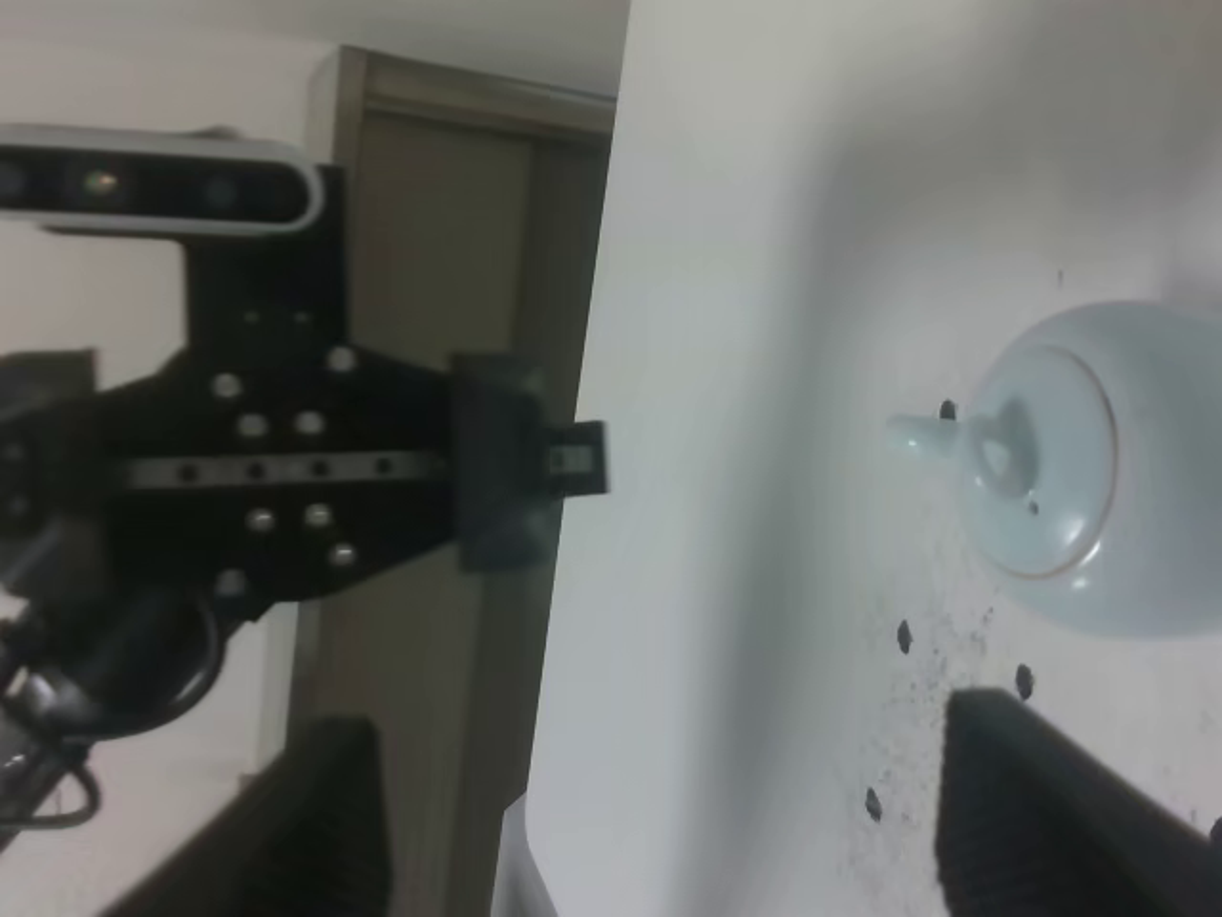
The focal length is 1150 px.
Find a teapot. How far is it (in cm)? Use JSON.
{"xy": [1083, 449], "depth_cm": 23.7}
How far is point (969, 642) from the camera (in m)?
0.390
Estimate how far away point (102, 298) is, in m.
1.288
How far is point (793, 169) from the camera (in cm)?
55.1
